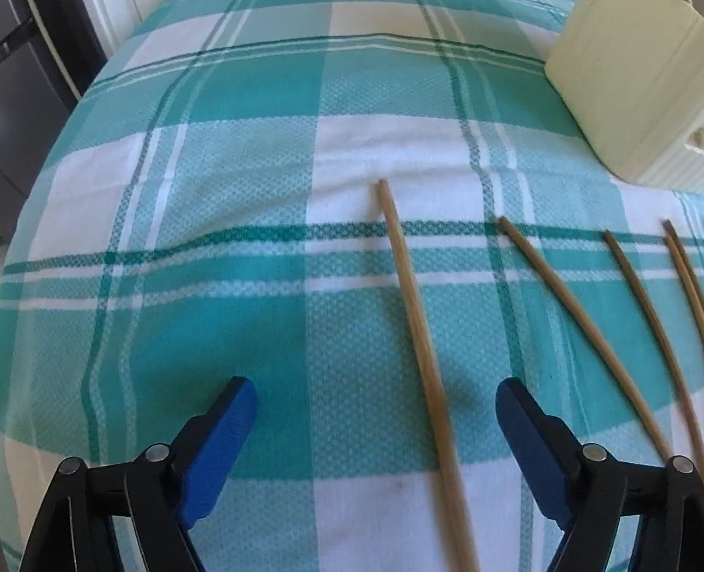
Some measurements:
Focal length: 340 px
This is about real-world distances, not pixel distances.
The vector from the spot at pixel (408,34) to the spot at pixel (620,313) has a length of 23 cm.
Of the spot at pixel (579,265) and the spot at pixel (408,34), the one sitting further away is the spot at pixel (408,34).
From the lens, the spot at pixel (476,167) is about 15 cm away.
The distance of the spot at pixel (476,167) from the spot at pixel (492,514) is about 15 cm.
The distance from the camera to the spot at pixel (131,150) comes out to 16 cm.
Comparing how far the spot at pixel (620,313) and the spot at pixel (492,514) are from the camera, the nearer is the spot at pixel (492,514).
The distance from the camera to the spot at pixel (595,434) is 11 cm.
